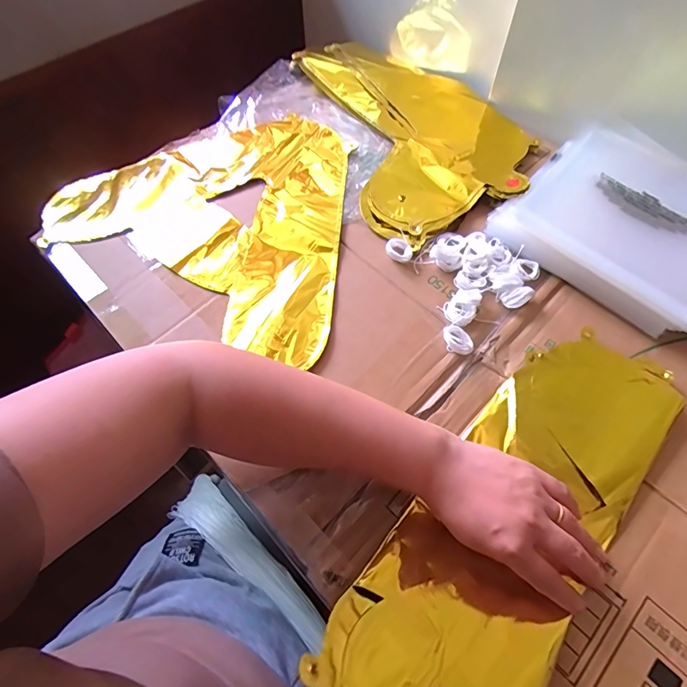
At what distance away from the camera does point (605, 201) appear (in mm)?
490

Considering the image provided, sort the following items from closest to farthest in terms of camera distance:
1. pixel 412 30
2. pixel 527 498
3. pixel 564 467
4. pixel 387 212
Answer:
pixel 527 498, pixel 564 467, pixel 387 212, pixel 412 30

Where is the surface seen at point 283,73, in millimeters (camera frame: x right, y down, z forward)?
(-95, -423, 663)

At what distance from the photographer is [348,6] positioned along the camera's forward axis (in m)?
0.939

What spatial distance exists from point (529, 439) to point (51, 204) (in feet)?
2.085

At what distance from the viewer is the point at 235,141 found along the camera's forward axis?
598 mm

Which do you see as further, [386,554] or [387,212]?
[387,212]

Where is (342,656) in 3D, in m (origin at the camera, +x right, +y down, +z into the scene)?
(-0.001, 0.176, 0.244)

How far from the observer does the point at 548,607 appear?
0.333 m

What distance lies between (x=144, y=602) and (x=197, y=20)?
37.36 inches

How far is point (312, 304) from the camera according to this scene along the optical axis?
1.456 ft

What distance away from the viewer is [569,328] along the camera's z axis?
43.9 cm

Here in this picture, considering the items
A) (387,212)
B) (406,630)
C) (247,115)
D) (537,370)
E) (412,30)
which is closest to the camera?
(406,630)

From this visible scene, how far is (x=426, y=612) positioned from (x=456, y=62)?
75.5 cm

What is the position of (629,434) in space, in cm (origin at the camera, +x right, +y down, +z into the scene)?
(24.8, 7.9, 37.8)

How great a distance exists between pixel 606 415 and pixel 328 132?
0.484 metres

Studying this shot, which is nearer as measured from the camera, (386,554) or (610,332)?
(386,554)

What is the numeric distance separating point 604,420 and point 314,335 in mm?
274

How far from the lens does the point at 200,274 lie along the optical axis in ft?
1.578

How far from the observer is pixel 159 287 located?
47.6 centimetres

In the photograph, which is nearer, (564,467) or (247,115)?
(564,467)

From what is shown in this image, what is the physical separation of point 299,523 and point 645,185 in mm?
534

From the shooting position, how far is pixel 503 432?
381mm
